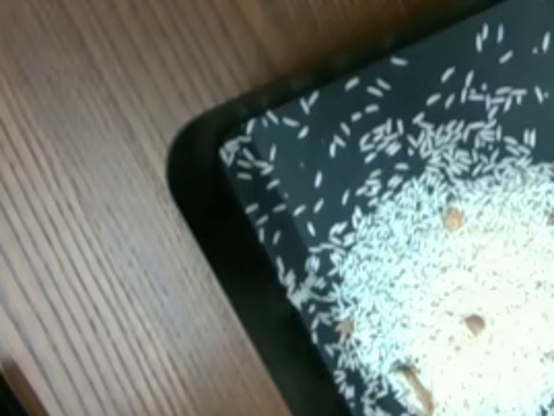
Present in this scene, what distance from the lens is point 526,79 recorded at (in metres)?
0.267

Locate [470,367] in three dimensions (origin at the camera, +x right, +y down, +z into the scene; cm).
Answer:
(9.1, 7.6, 30.4)

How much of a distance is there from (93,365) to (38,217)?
0.258ft

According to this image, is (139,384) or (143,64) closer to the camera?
(143,64)

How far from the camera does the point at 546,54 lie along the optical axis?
263mm

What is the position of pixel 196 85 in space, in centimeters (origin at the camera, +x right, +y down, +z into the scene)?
(-3.3, -5.3, 30.2)

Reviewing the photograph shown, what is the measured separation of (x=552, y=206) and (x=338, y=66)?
0.110 meters

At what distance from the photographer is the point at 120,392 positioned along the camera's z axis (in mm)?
351

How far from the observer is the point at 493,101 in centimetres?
27.3

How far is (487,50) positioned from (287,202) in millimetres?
108

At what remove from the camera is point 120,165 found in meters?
0.319

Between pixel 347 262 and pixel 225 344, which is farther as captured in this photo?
pixel 225 344

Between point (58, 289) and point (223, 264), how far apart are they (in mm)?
87

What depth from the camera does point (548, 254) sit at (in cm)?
28.2

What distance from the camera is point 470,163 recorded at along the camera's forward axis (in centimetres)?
28.1

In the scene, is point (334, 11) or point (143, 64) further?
point (143, 64)

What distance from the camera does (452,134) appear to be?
27.9 cm

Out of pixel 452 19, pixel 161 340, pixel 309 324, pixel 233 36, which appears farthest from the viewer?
pixel 161 340

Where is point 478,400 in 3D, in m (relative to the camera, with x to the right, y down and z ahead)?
(0.097, 0.093, 0.308)

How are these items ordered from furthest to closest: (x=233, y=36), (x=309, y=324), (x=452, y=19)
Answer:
1. (x=309, y=324)
2. (x=233, y=36)
3. (x=452, y=19)

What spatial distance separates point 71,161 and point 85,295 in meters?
0.066

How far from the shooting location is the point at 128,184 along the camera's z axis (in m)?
0.320

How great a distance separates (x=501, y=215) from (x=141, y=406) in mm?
205
